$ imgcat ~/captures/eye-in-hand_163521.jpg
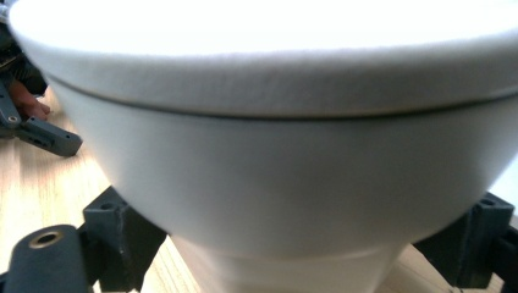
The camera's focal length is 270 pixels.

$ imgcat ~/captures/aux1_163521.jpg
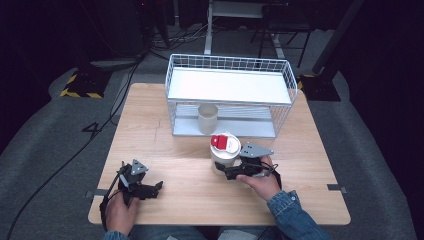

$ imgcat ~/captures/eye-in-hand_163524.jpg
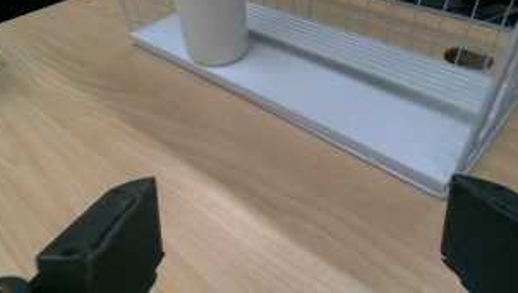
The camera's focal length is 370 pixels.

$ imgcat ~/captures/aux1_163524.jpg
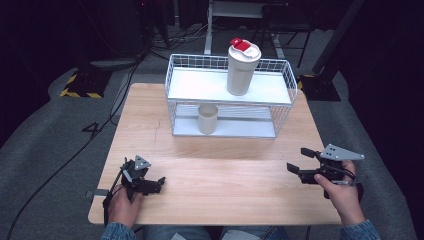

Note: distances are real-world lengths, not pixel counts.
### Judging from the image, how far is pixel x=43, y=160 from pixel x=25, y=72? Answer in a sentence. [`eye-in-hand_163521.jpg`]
They're about 9cm apart.

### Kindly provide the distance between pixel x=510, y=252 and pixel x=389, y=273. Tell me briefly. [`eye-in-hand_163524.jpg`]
Around 17cm, point to point.

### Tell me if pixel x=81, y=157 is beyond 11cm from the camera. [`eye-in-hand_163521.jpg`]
yes

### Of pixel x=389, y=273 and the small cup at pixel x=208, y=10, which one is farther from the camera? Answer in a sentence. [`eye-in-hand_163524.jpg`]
I'd go with the small cup at pixel x=208, y=10.

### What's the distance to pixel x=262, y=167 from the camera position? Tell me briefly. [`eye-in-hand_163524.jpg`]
Around 30cm.

